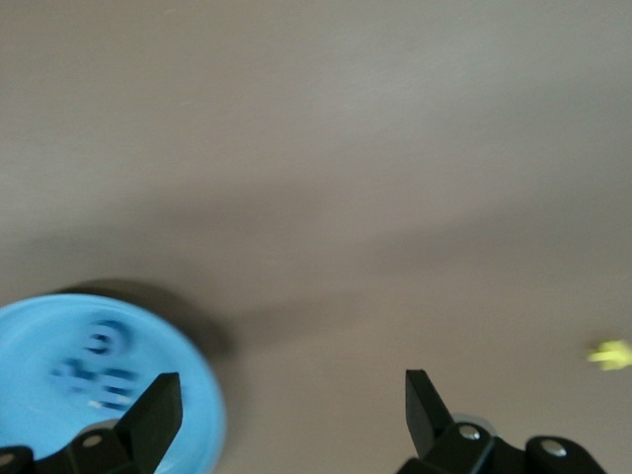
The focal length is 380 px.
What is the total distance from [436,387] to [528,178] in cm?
18.8

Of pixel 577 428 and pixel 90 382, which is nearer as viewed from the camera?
pixel 90 382

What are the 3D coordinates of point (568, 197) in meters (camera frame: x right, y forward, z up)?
(0.196, 0.297, 0.032)

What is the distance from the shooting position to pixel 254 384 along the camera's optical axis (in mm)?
314

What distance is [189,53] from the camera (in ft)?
0.835

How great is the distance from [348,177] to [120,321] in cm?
20.0

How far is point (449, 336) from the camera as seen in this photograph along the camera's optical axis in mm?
317

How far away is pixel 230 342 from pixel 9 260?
0.561 feet

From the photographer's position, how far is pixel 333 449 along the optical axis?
1.098 feet

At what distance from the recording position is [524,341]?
324mm

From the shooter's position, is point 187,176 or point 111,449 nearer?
point 111,449

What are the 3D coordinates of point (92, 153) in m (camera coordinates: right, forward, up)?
(-0.157, 0.263, 0.059)

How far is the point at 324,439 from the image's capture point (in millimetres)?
331

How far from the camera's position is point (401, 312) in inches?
12.16

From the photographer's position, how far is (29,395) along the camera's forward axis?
0.291 metres

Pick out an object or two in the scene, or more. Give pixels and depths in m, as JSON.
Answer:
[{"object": "yellow letter", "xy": [610, 355], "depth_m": 0.326}]

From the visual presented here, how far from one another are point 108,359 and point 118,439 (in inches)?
8.48

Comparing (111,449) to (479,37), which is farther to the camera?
(479,37)
